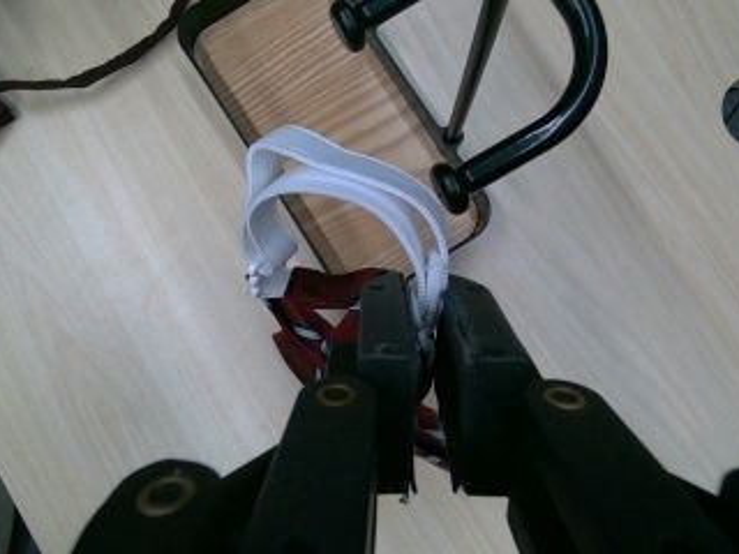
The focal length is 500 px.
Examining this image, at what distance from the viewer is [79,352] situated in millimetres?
302

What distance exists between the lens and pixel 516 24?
31.7 centimetres

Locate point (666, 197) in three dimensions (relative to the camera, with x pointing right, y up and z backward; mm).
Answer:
(185, 50, -310)

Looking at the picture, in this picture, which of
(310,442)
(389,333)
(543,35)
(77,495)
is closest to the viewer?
(310,442)

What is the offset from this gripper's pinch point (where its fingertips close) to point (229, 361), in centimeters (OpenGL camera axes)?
(-9.3, -4.4, -19.0)

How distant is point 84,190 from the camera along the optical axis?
0.308 meters

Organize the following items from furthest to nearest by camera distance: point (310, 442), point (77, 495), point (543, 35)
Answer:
point (543, 35)
point (77, 495)
point (310, 442)

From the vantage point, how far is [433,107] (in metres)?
0.312

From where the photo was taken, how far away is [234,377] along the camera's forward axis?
11.88 inches

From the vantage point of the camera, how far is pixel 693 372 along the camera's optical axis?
0.994ft

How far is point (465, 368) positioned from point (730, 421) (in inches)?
12.26

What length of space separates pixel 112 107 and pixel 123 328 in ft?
0.452

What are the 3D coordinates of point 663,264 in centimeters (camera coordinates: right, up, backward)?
(18.2, 0.8, -30.7)

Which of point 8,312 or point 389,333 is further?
point 8,312

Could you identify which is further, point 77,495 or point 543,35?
point 543,35

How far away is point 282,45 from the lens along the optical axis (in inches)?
12.02

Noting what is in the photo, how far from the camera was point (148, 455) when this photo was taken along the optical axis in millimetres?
298

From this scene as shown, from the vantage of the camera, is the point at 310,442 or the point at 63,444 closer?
the point at 310,442

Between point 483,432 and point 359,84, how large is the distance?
10.55 inches

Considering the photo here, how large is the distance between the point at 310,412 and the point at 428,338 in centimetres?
3.7

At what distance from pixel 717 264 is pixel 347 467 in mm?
332

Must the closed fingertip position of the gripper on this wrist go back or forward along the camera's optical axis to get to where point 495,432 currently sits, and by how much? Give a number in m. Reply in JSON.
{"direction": "back", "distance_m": 0.036}

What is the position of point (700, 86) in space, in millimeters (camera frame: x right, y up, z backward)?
(210, 121, -315)

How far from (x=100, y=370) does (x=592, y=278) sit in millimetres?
304

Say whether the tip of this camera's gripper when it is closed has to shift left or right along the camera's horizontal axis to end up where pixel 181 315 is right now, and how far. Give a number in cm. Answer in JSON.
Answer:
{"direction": "left", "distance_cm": 12.3}

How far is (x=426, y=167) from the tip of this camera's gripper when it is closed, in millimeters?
203

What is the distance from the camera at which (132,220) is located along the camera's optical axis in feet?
1.006
